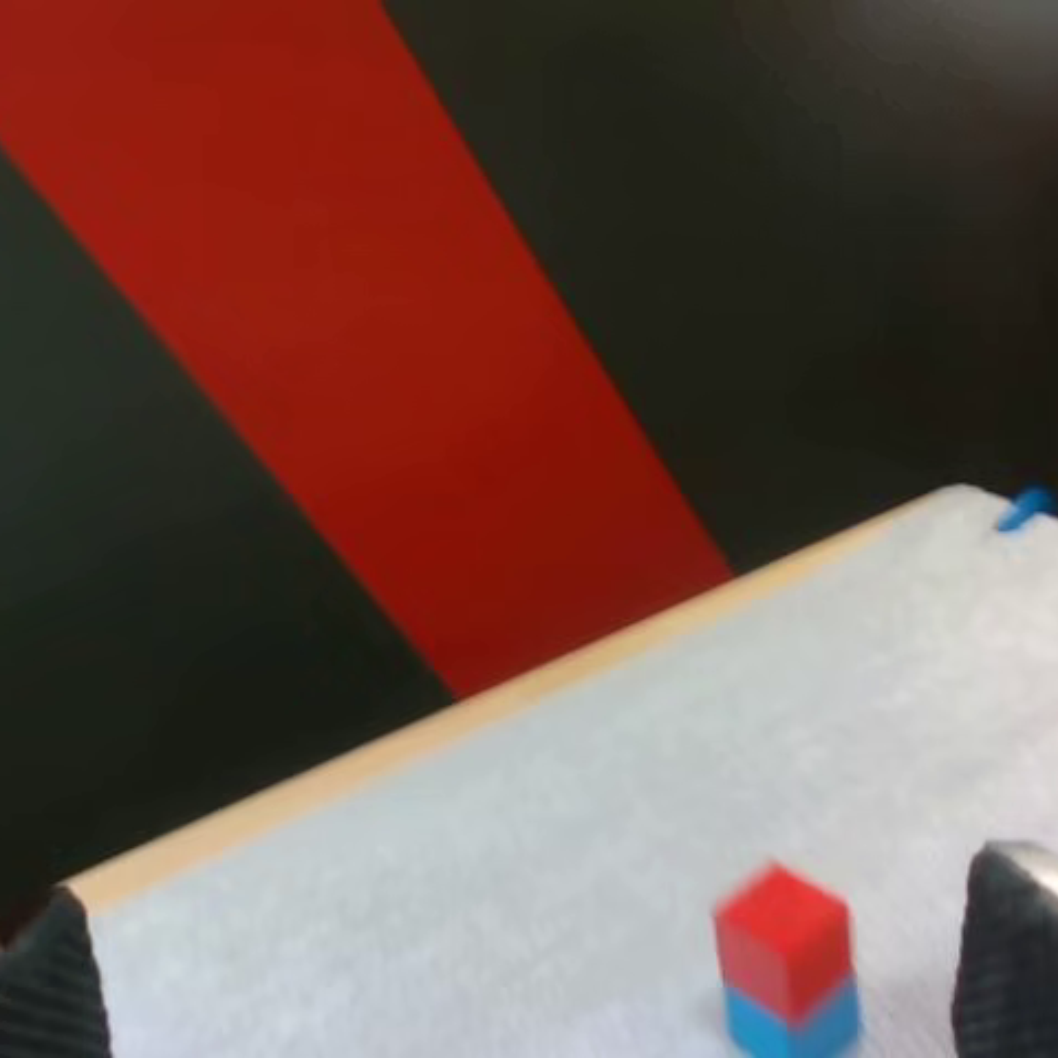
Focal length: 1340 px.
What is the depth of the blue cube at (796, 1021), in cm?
54.9
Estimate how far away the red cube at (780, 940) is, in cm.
52.3
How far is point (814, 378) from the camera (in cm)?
127.7
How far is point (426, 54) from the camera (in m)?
0.987
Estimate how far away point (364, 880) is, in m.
0.733
